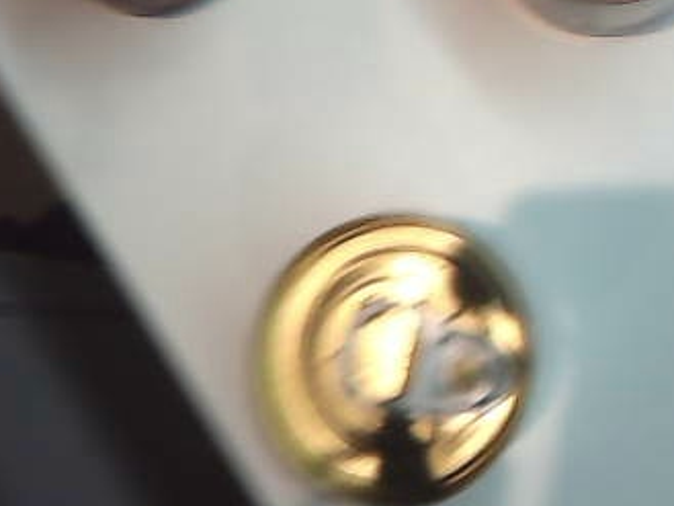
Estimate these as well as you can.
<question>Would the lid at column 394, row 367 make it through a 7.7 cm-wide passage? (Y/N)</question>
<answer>Y</answer>
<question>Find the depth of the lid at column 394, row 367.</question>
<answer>about 7 in</answer>
